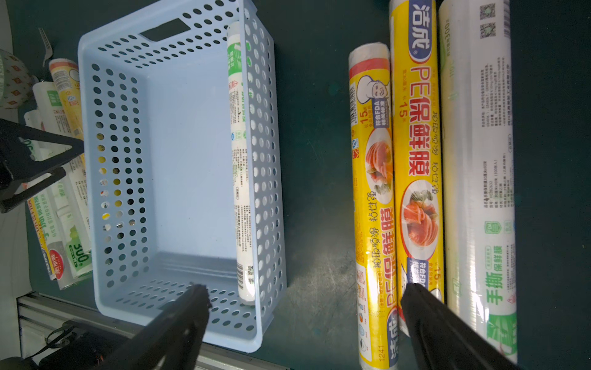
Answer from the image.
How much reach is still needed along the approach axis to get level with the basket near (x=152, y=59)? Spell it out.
Twenty-eight centimetres.

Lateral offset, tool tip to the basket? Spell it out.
Left by twenty-two centimetres.

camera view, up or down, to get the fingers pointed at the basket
Up.

